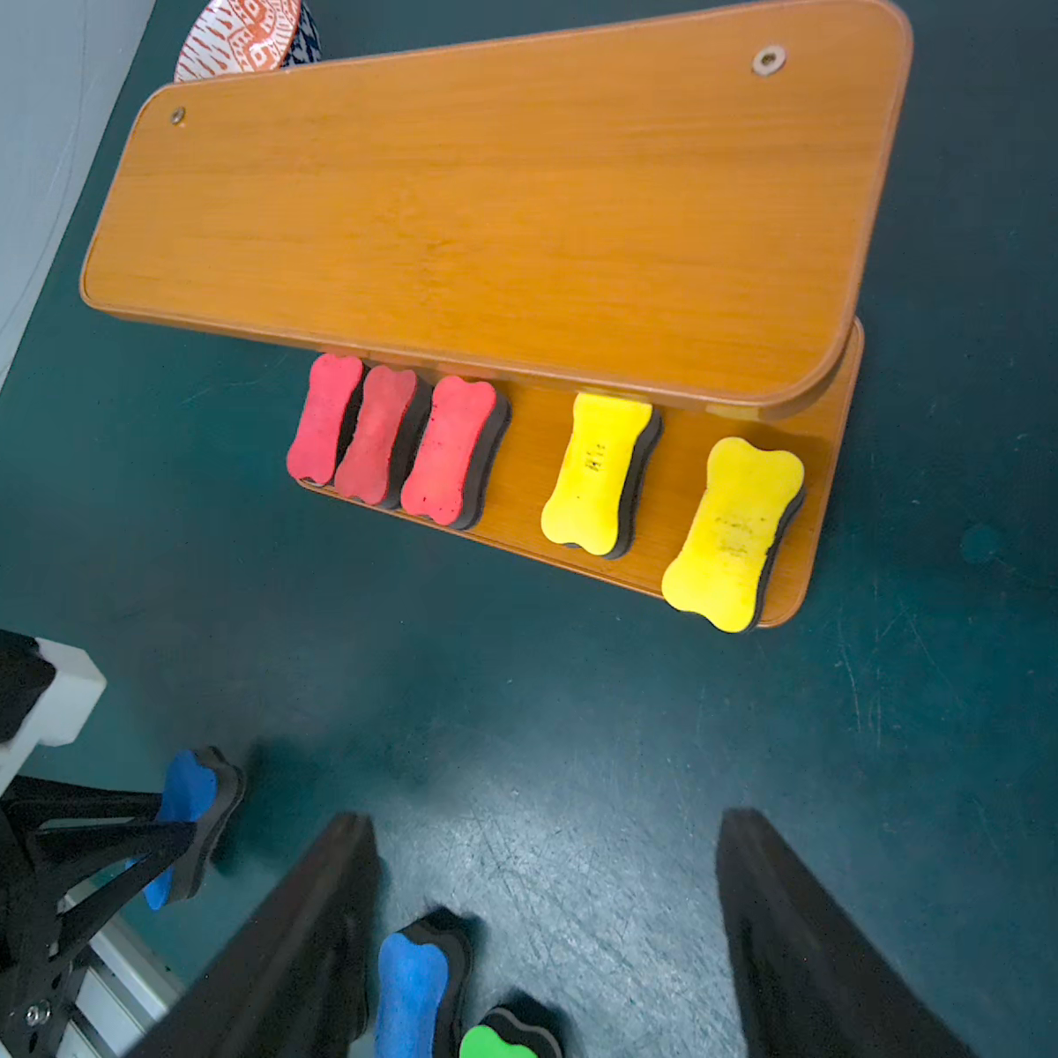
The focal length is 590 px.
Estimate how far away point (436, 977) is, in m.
0.255
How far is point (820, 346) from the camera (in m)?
0.127
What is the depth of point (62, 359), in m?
0.523
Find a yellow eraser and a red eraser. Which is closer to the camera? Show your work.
Yellow eraser: at (720, 567), depth ≈ 23.6 cm
Red eraser: at (468, 409), depth ≈ 30.3 cm
Depths: 23.6 < 30.3
Closer to the camera: yellow eraser
